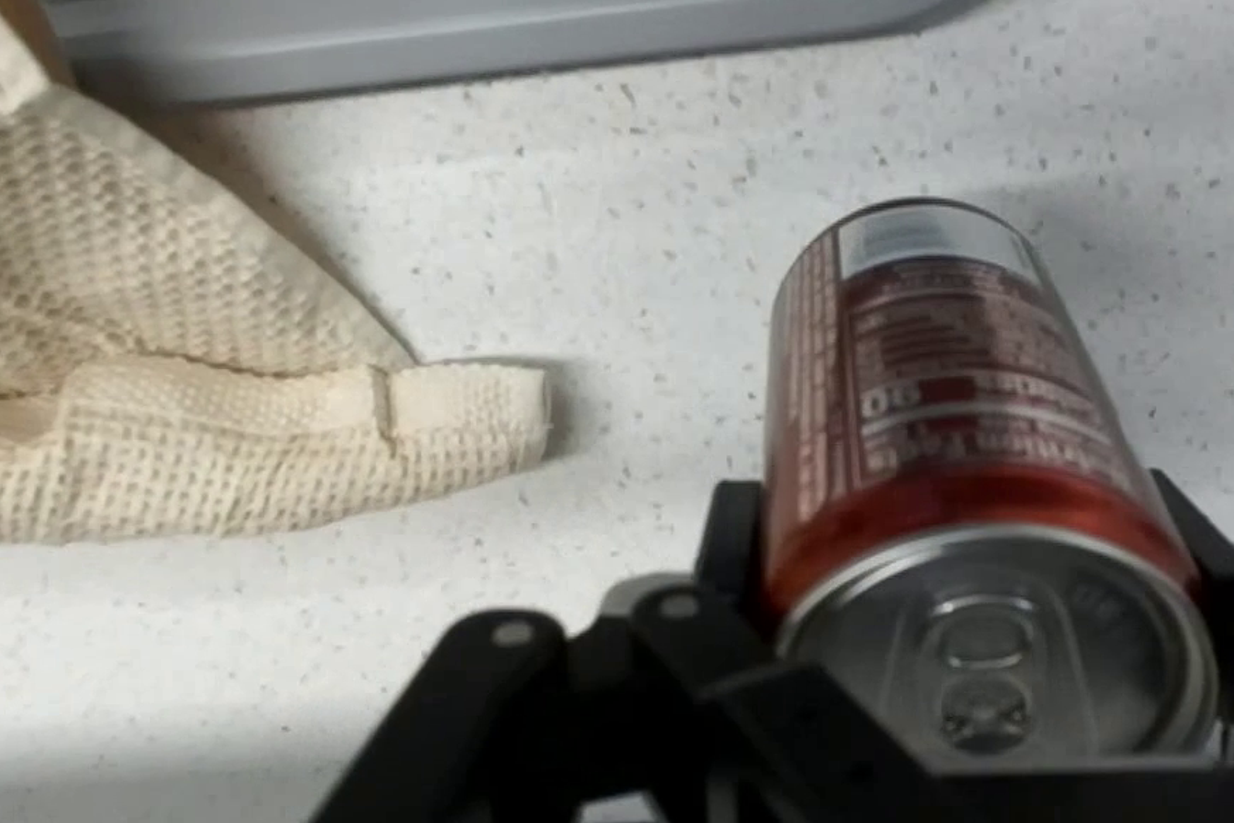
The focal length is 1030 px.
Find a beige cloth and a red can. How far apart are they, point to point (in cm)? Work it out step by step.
Beige cloth: at (119, 378), depth ≈ 25.8 cm
Red can: at (980, 571), depth ≈ 12.6 cm
Difference across the image ≈ 18.8 cm
Depth difference = 25.8 - 12.6 = 13.2 cm
Distance = √(difference across the image² + depth difference²) = √(18.8² + 13.2²) = 23.0 cm
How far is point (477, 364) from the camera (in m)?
0.28
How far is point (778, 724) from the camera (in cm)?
9.0
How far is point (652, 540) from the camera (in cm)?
31.2
